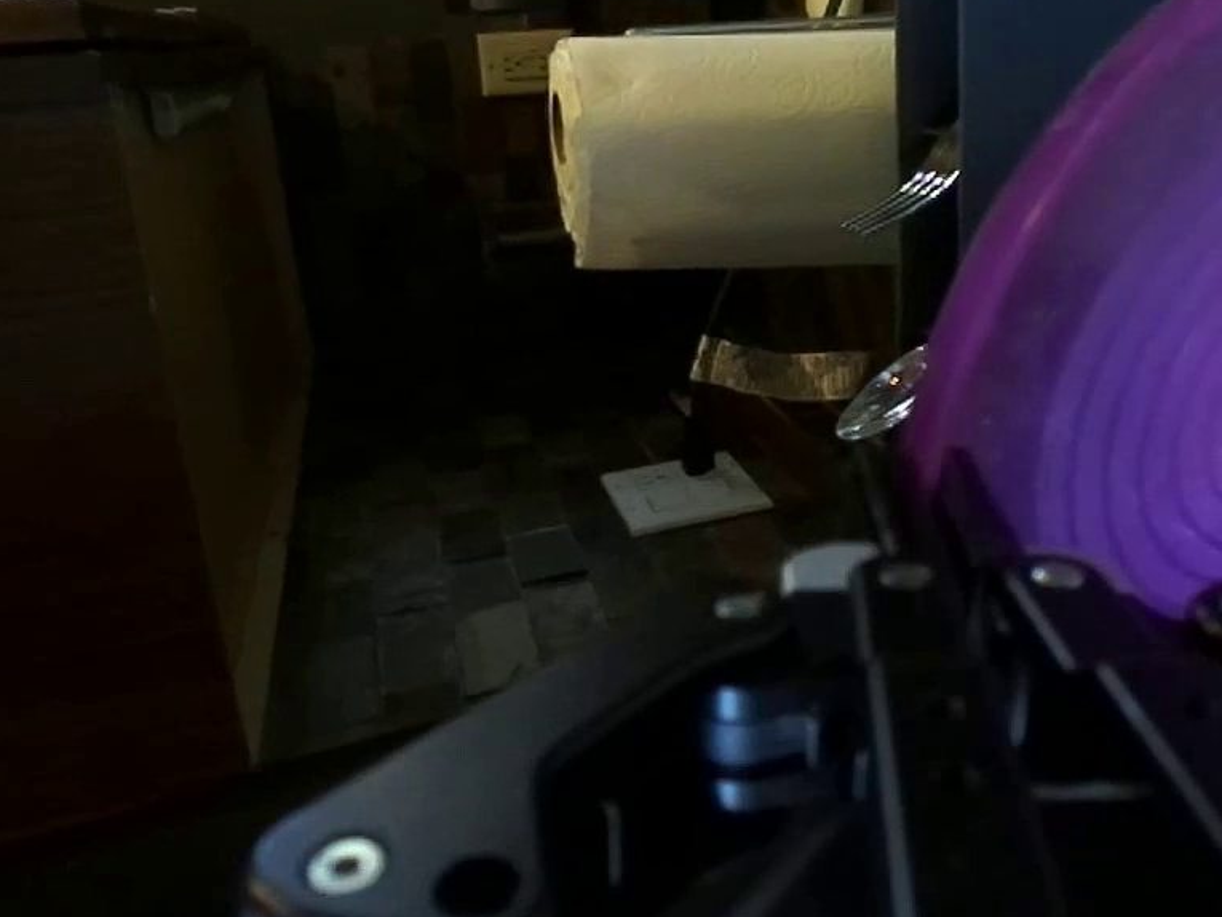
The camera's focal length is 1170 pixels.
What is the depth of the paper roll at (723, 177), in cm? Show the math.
True span ~ 13.3 cm
Edge pixels: (720, 34), (726, 266)
Apparent span = sqrt((726 - 720)**2 + (266 - 34)**2) = 232 px
Distance from the camera = focal length * true span / apparent span = 1170 * 13.3 / 232 = 67.1 cm
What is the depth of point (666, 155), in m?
0.653
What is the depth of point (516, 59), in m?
1.507
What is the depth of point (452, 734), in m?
0.100
